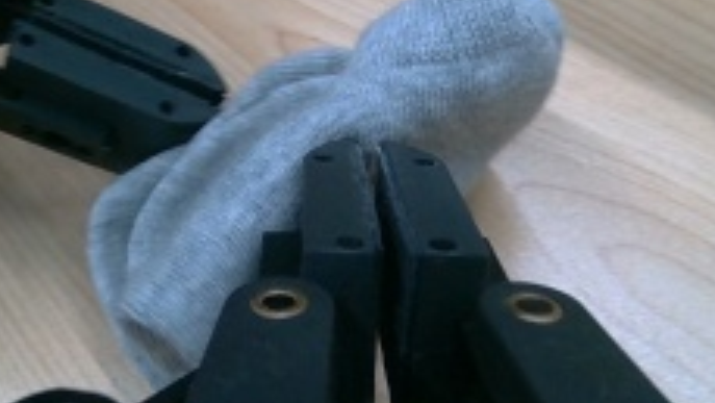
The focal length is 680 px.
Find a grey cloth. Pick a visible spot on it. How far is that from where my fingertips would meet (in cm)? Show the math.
Where the fingertips would meet: pixel (364, 214), depth: about 11.2 cm
Grey cloth: pixel (438, 89), depth: about 9.5 cm
Ahead = object depth - fingertip depth = 9.5 - 11.2 = -1.7 cm
Right of the fingertips: about 0.9 cm
Down from the fingertips: about -1.8 cm
Distance = sqrt(ahead^2 + right^2 + down^2) = sqrt((-1.7)^2 + 0.9^2 + (-1.8)^2) = 2.6 cm
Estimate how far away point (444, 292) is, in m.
0.072
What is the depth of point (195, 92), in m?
0.135
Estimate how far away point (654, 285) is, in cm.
12.5
